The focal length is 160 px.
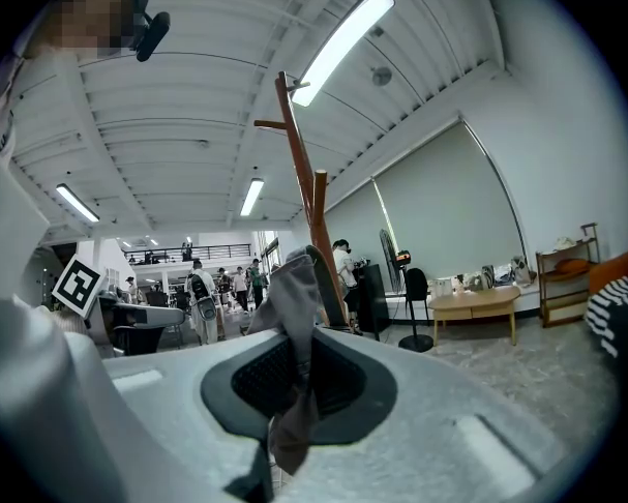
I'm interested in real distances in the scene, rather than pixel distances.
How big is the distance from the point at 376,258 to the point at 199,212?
389.4 centimetres

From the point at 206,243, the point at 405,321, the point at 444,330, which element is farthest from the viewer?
the point at 206,243

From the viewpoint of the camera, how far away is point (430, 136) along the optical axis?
5.395 ft

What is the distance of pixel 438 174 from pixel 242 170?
287.0cm

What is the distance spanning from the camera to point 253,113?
1271mm

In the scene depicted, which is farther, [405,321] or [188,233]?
[188,233]

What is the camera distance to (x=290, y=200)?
3.53m

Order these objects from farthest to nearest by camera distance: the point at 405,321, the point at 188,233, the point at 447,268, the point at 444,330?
the point at 188,233, the point at 405,321, the point at 447,268, the point at 444,330

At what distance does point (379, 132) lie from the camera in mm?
1998

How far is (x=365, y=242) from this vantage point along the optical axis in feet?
9.63

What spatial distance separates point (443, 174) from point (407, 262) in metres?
1.42

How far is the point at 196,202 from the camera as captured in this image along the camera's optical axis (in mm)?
2628

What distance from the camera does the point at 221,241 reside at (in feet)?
15.06

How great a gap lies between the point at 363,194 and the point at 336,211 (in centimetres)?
78.1

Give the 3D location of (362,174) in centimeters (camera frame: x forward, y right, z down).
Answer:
(259.2, 87.9, -138.0)

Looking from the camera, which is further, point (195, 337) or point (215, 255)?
point (215, 255)

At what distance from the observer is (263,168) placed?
90.44 inches

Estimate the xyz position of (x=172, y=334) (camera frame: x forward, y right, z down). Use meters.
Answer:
(2.525, -3.214, 1.910)

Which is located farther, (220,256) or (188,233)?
(220,256)

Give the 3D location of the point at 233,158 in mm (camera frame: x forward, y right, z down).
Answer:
(1935, -1169, -1367)

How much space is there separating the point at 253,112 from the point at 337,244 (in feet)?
6.79

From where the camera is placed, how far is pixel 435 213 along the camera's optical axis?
1.92 m

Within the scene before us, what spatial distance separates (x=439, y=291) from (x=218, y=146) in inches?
139.68
